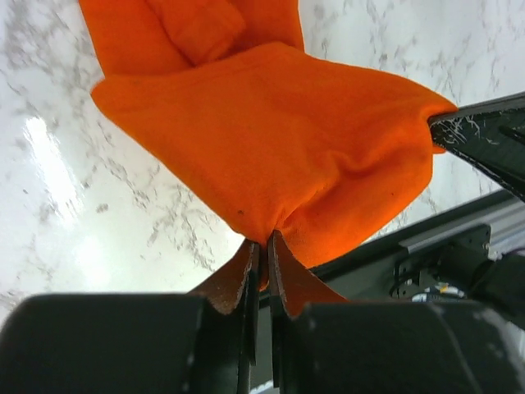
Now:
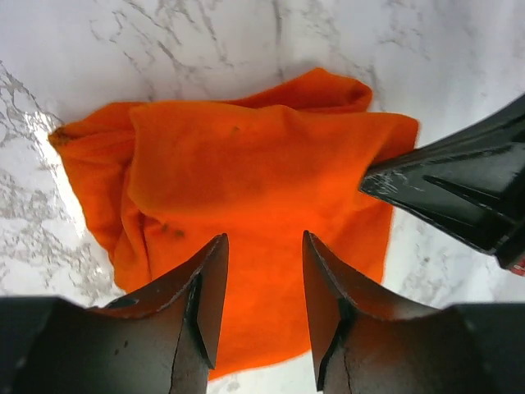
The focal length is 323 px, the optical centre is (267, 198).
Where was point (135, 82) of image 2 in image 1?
out of view
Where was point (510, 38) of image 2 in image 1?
out of view
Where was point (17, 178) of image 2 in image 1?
out of view
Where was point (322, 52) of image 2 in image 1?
out of view
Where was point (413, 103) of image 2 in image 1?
out of view
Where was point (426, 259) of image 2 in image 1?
[385, 56]
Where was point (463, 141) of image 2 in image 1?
moved
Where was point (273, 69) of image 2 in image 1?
out of view
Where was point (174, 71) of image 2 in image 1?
out of view
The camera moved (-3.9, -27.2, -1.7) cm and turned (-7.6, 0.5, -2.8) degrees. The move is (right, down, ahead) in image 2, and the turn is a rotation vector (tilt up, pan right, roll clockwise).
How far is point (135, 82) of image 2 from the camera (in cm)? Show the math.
Match in image 1: out of view, so can't triangulate
Estimated depth ~ 17.8 cm
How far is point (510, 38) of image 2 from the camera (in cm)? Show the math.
Match in image 1: out of view, so can't triangulate
Estimated depth ~ 27.7 cm
